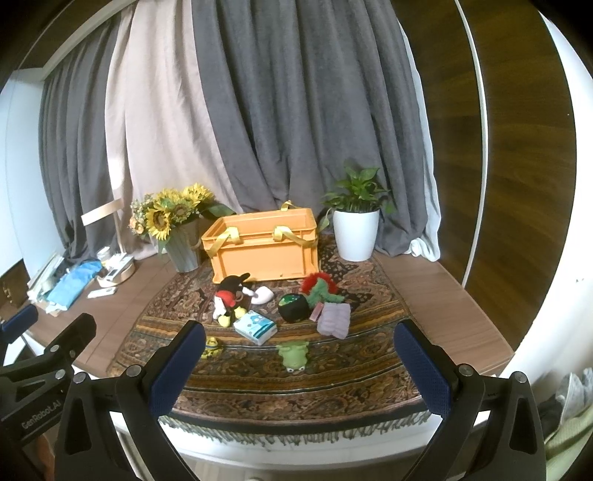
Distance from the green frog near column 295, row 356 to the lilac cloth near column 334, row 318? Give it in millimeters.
103 millimeters
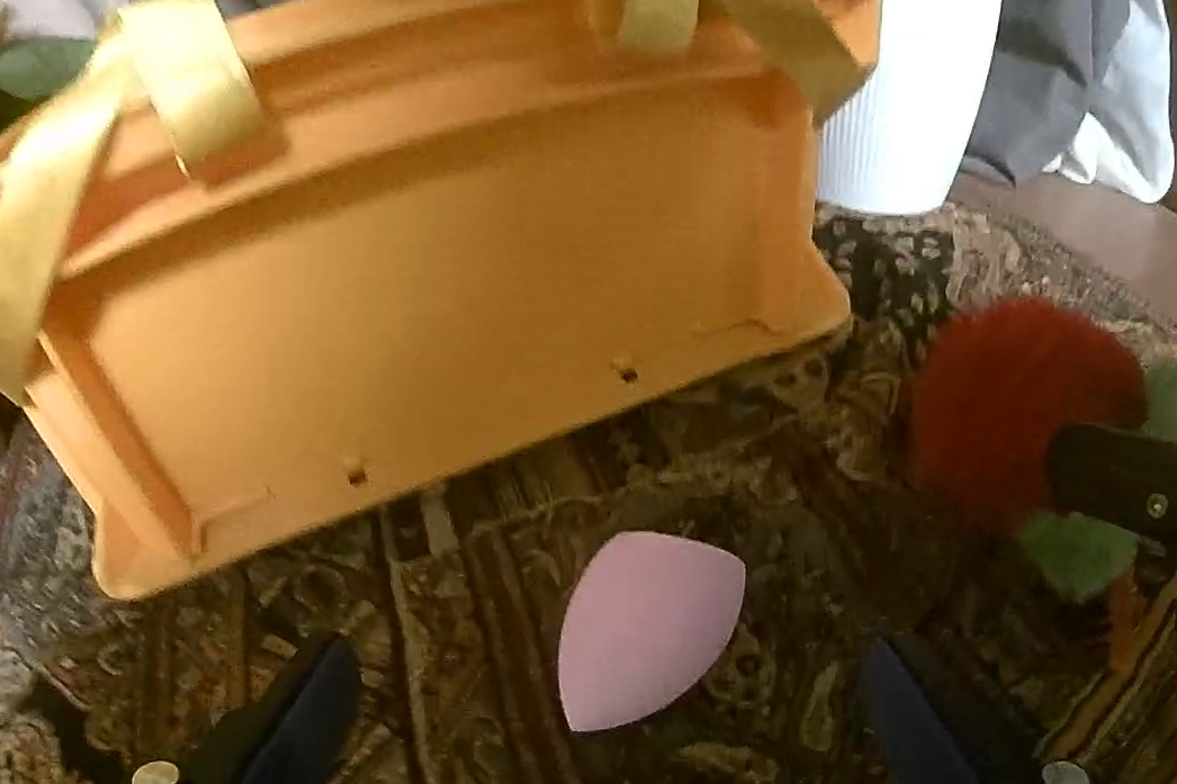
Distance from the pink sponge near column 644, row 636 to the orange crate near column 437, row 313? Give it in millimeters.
104 millimeters
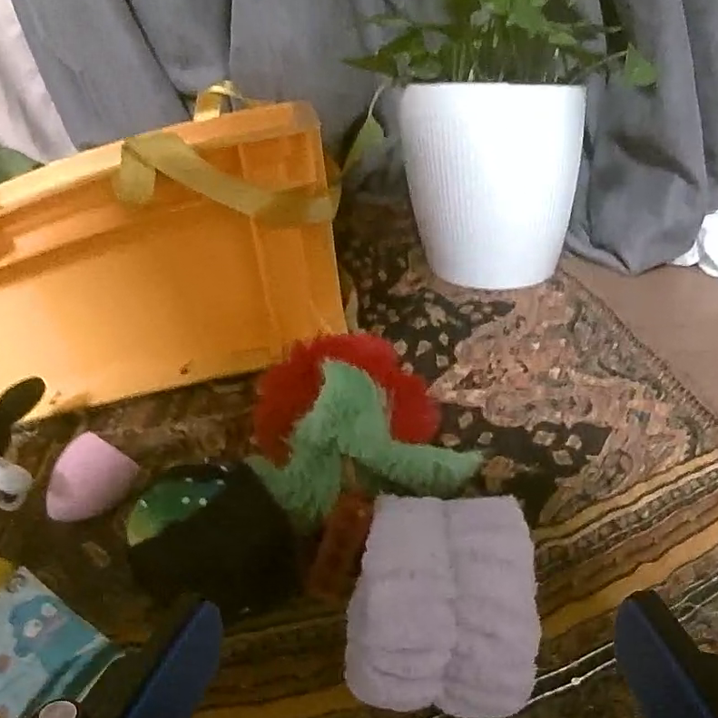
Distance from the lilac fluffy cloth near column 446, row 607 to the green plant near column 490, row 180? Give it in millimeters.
292 millimeters
